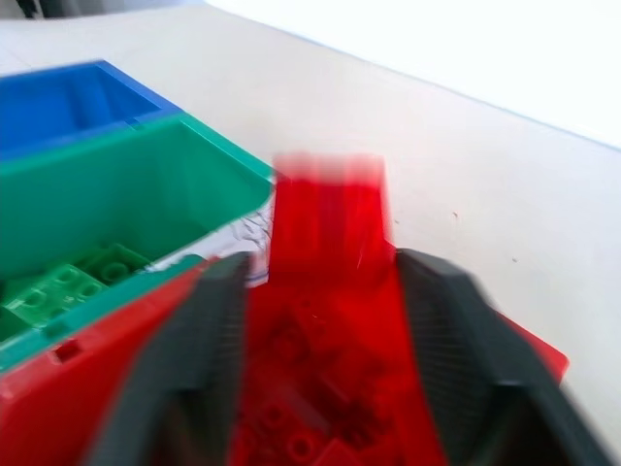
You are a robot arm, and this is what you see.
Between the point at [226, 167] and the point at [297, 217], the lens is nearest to the point at [297, 217].
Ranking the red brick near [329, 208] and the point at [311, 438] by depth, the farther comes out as the point at [311, 438].
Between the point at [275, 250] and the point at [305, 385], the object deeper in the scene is the point at [305, 385].
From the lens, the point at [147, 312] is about 12.8 centimetres away.
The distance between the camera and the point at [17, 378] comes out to 10.8 centimetres.
